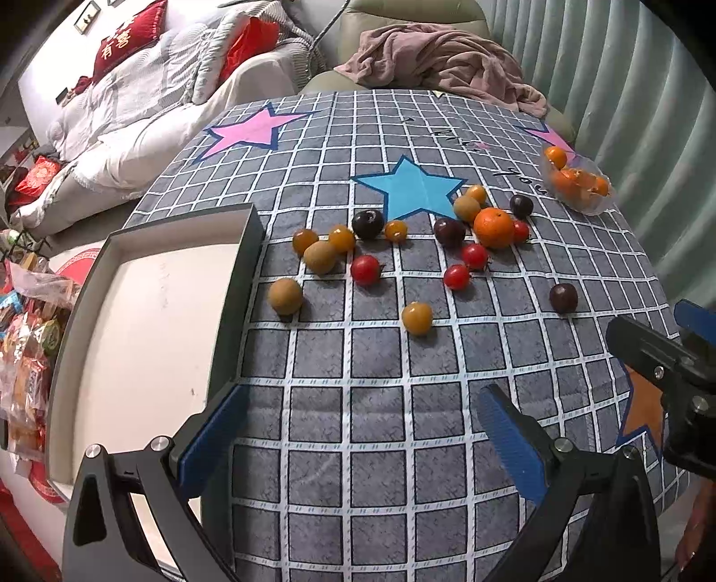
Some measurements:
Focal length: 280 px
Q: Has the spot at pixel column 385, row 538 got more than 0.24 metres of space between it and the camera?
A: Nope
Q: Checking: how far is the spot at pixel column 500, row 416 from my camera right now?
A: About 8.3 centimetres
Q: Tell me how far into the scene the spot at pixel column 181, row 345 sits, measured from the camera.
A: About 18.6 centimetres
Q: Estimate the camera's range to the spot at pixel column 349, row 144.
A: About 33.0 centimetres
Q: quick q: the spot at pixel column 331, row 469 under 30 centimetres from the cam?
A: Yep
